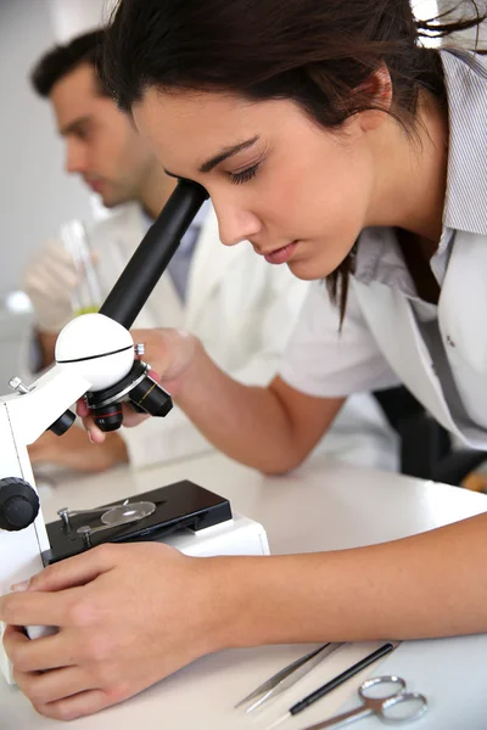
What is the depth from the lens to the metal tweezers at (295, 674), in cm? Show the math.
Opposite edges: (243, 710), (336, 643)
Real span across the view ≈ 10.5 cm
Span in pixels = sqrt((336 - 243)^2 + (710 - 643)^2) = 115 px
Focal length ≈ 730 px
Depth = focal length * real span / span in pixels = 730 * 10.5 / 115 = 66.7 cm
